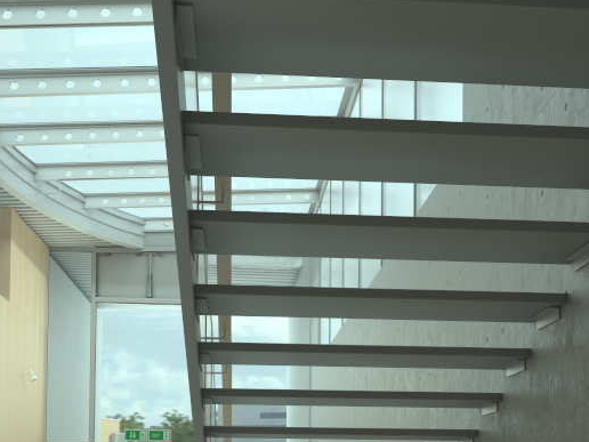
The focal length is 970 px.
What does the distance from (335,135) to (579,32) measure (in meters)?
0.76

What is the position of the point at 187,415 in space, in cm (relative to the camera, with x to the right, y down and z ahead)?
(-193, 345, 1724)

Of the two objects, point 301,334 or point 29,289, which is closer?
point 29,289

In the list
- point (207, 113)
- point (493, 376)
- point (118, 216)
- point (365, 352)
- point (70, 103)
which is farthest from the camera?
point (118, 216)

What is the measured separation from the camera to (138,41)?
10823 millimetres

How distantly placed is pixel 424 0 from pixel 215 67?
2.29 ft

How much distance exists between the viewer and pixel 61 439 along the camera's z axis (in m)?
17.0

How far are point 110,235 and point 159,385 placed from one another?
108 inches

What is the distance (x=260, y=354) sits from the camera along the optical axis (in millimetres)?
4413

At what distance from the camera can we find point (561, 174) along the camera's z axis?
342cm

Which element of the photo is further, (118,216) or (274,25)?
(118,216)

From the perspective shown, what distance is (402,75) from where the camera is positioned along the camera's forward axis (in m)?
3.08

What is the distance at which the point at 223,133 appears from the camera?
122 inches

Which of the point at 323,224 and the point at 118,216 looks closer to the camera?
the point at 323,224

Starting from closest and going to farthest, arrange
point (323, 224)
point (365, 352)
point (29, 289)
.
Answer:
point (323, 224) → point (365, 352) → point (29, 289)

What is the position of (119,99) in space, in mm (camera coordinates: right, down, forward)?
(-2102, -1387, 12395)

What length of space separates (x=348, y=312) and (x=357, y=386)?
6504 mm

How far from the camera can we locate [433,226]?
11.5 ft

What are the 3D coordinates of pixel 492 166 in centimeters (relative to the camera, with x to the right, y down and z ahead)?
(66, -17, 335)

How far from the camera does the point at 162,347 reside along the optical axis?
17.6 m

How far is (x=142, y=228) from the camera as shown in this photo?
18041 mm

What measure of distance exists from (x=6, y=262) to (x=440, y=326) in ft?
32.4

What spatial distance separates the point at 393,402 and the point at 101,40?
22.4 feet
